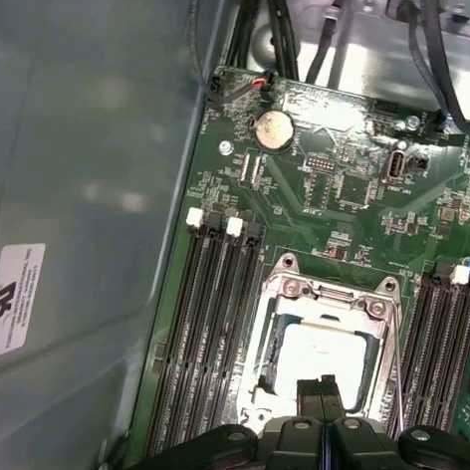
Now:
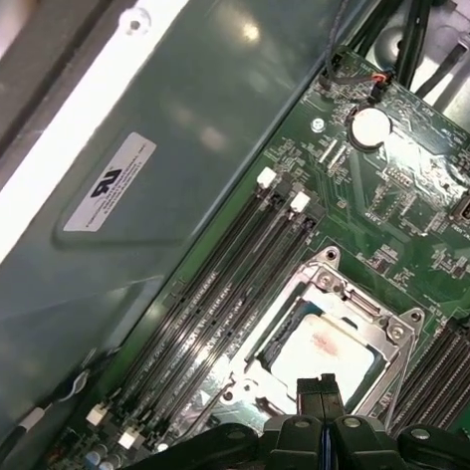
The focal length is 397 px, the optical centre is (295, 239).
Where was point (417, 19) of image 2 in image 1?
[278, 12]
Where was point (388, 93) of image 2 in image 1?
[278, 91]
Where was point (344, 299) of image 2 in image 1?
[315, 298]
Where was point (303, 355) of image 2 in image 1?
[298, 365]
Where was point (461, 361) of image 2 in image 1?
[449, 310]
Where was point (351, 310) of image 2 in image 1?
[326, 305]
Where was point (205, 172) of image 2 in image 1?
[128, 239]
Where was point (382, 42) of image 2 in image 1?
[257, 45]
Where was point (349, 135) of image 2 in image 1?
[258, 145]
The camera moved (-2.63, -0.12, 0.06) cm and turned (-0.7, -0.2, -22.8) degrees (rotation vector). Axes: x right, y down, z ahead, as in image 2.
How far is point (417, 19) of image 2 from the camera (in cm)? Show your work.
In image 1: (278, 12)
Lens distortion: small
Without the rotation = (278, 12) rotated by (0.7, 0.2, 22.8) degrees = (370, 17)
Parallax in x = 370 - 417 = -47 px
Pixels from centre = 370 - 295 = 75 px
Depth = (focal length * move right - pixels from centre * move ahead) / parallax = (397 * (-2.63) - 75 * 0.06) / (-47) = (-1044.11 - 4.5) / (-47) = -1048.61 / (-47) = 22.3 cm
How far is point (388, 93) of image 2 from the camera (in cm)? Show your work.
In image 1: (278, 91)
Lens distortion: small
Without the rotation = (278, 91) rotated by (0.7, 0.2, 22.8) degrees = (339, 91)
Parallax in x = 339 - 388 = -49 px
Pixels from centre = 339 - 295 = 44 px
Depth = (focal length * move right - pixels from centre * move ahead) / parallax = (397 * (-2.63) - 44 * 0.06) / (-49) = (-1044.11 - 2.64) / (-49) = -1046.75 / (-49) = 21.4 cm
